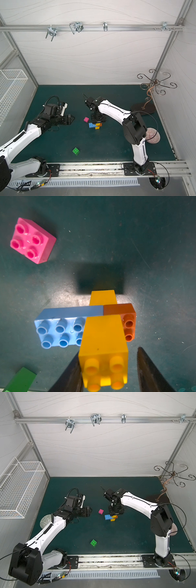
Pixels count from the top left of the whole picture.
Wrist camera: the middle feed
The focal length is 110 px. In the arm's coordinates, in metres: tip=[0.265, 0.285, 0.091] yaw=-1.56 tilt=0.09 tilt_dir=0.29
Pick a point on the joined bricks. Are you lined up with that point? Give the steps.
Joined bricks: at (102, 331)
Spot straight below the gripper: (109, 355)
Offset right in the picture ≈ -0.006 m
Offset up in the picture ≈ 0.025 m
Picture right, in the arm's axes = (cos(yaw), sin(yaw)) = (cos(-1.56), sin(-1.56)) = (0.011, -1.000)
Picture up, in the arm's axes = (-sin(yaw), cos(yaw)) = (1.000, 0.011)
Move = offset right × picture right + offset up × picture up = -0.006 × (0.011, -1.000) + 0.025 × (1.000, 0.011) = (0.025, 0.006) m
Goal = tip + move = (0.265, 0.285) + (0.025, 0.006) = (0.290, 0.291) m
Length of the move = √(0.025² + 0.006²) = 0.026 m
Lined up (within 0.02 m)? 0.026 ≥ 0.02, so no
